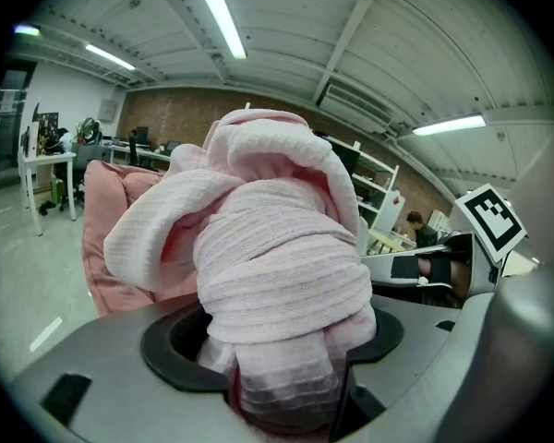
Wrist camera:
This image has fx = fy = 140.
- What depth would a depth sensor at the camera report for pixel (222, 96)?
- approximately 2.37 m
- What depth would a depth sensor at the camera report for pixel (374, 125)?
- approximately 2.05 m
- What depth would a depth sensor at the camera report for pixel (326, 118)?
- approximately 2.50 m
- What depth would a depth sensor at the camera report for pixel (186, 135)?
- approximately 2.57 m
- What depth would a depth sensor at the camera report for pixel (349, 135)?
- approximately 2.58 m
